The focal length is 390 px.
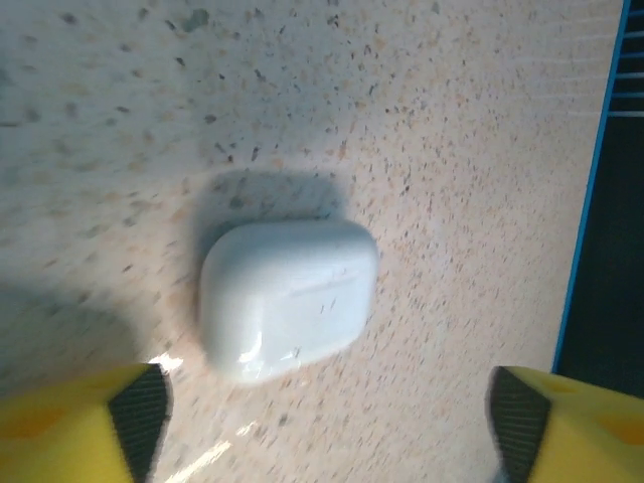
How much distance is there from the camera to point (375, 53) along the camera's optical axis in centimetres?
13.1

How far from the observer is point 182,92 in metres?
0.090

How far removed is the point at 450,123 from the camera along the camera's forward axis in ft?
0.575

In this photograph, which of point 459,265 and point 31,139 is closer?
point 31,139

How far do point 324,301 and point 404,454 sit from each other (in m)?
0.166

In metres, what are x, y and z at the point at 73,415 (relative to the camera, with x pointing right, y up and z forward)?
(-0.042, -0.030, 0.066)

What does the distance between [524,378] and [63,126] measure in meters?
0.104

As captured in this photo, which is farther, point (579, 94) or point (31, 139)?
point (579, 94)

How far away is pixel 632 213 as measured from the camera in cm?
42.6

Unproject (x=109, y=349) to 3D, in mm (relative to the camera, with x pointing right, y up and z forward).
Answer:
(-50, -26, 92)

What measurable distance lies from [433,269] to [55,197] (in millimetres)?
163

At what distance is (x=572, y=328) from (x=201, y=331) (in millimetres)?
560

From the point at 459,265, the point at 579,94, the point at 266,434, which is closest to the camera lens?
the point at 266,434

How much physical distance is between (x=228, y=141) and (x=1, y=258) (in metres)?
0.054

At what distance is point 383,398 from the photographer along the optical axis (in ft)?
0.633

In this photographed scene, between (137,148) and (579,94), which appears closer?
(137,148)

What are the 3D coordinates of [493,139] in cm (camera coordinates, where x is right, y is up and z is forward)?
(9.3, 5.5, 21.1)

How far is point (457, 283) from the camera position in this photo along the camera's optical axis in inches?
8.72

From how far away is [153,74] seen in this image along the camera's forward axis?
84 millimetres

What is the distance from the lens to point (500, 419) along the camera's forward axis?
8.5 cm

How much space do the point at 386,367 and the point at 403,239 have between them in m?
0.064

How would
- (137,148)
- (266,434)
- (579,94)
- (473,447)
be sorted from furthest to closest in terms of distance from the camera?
(473,447)
(579,94)
(266,434)
(137,148)

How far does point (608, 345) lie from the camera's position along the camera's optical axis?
0.491 m
